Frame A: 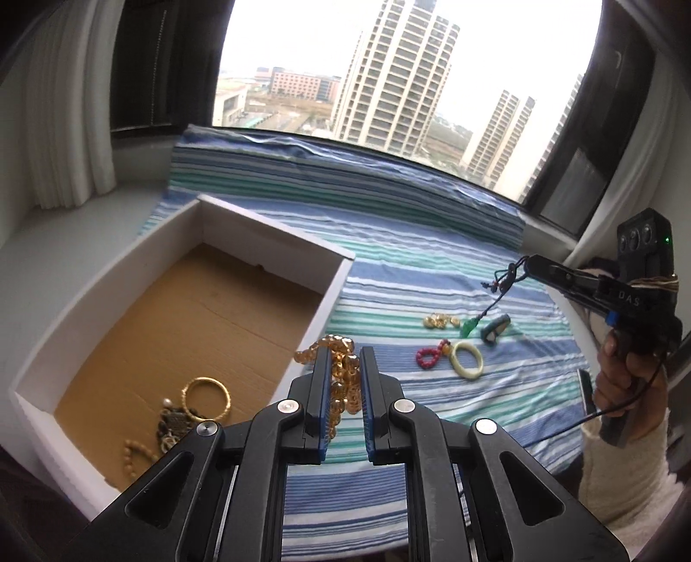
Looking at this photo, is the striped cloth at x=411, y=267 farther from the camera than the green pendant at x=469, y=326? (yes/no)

Yes

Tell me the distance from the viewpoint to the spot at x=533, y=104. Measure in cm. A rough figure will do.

Approx. 63 cm

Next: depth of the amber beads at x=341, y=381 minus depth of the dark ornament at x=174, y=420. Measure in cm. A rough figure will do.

Approx. -12 cm

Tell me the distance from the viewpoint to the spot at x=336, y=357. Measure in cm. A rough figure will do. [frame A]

Approx. 13 cm

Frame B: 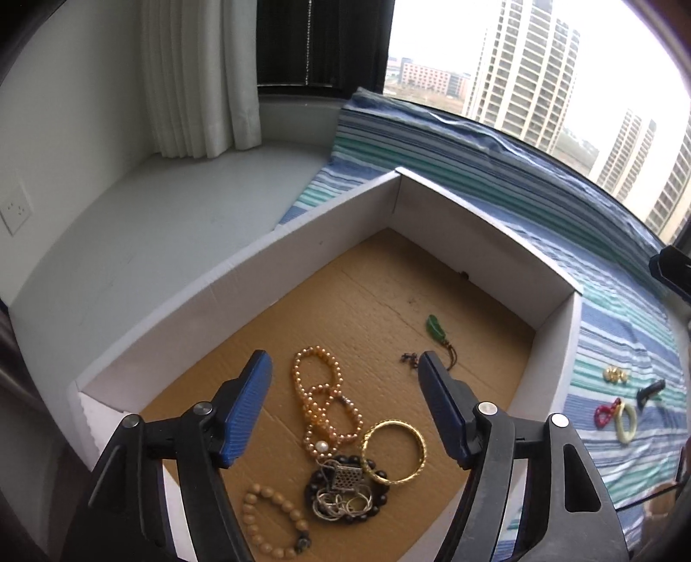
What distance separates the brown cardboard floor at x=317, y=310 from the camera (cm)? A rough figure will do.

Approx. 31 cm

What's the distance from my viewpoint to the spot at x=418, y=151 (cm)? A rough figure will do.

Approx. 51 cm

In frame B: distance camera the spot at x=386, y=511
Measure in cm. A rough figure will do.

Approx. 18 cm

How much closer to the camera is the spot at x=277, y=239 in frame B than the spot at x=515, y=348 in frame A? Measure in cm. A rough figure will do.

26 cm

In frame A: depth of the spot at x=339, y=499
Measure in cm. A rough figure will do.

Approx. 25 cm

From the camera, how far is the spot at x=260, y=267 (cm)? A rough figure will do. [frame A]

Approx. 47 cm

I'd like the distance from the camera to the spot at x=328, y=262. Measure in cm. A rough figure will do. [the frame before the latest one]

Approx. 42 cm

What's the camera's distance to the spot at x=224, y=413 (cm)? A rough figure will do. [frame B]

Approx. 7 cm

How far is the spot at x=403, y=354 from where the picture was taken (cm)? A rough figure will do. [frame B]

Approx. 28 cm

